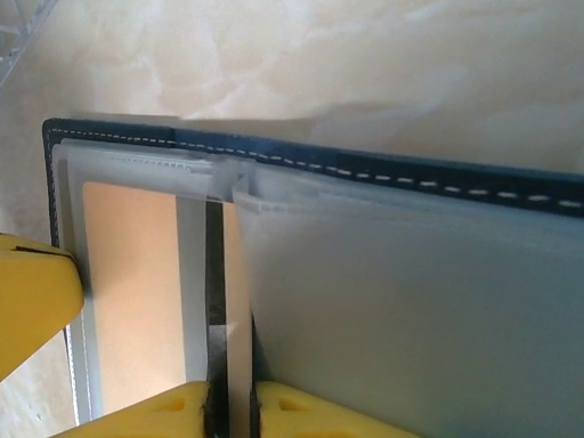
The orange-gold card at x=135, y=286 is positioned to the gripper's left.
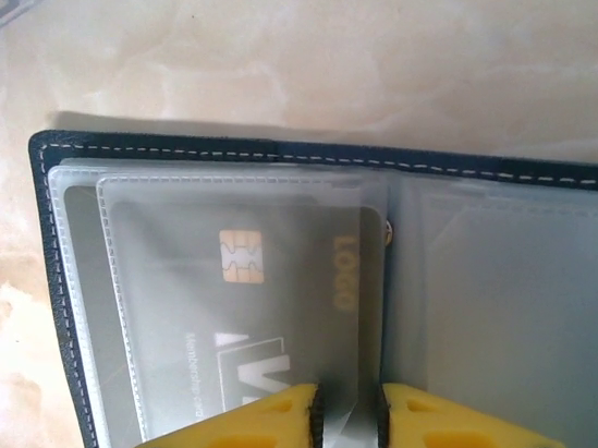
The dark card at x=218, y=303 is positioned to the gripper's left.
